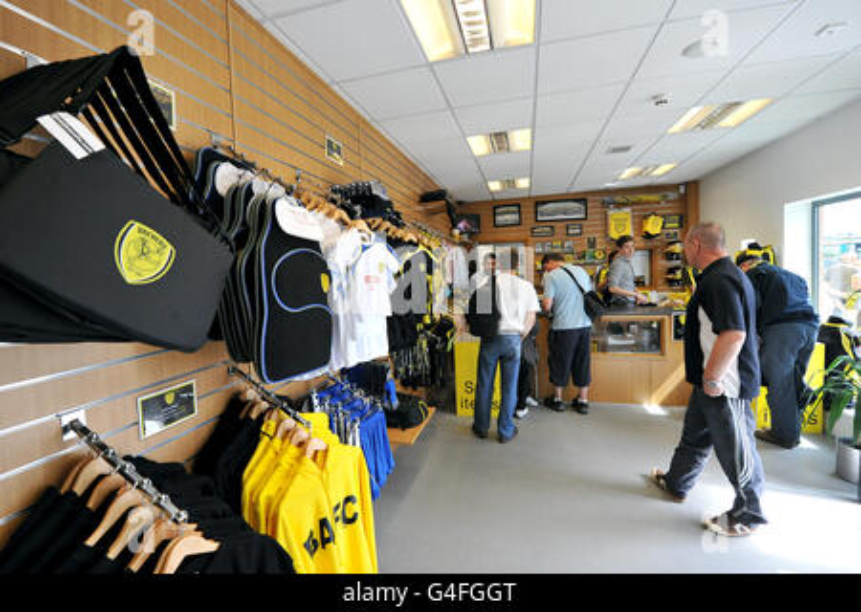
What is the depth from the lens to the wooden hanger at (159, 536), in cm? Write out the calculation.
Edge pixels: (132, 541), (205, 541)
Physical span across the line of sight: about 18.5 cm
Span in the image = 205 - 132 = 73 px
Focal length: about 350 px
Depth = focal length * physical span / span in the image = 350 * 18.5 / 73 = 88.7 cm
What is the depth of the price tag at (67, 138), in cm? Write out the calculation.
Edge pixels: (37, 119), (105, 149)
Physical span across the line of sight: about 14.5 cm
Span in the image = sqrt((105 - 37)^2 + (149 - 119)^2) = 74 px
Depth = focal length * physical span / span in the image = 350 * 14.5 / 74 = 68.6 cm
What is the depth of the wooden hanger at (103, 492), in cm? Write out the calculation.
Edge pixels: (86, 505), (120, 477)
Physical span across the line of sight: about 12.1 cm
Span in the image = sqrt((120 - 86)^2 + (505 - 477)^2) = 44 px
Depth = focal length * physical span / span in the image = 350 * 12.1 / 44 = 96.2 cm
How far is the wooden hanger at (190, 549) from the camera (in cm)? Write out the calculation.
Edge pixels: (154, 572), (214, 540)
Physical span across the line of sight: about 16.5 cm
Span in the image = sqrt((214 - 154)^2 + (572 - 540)^2) = 68 px
Depth = focal length * physical span / span in the image = 350 * 16.5 / 68 = 84.9 cm
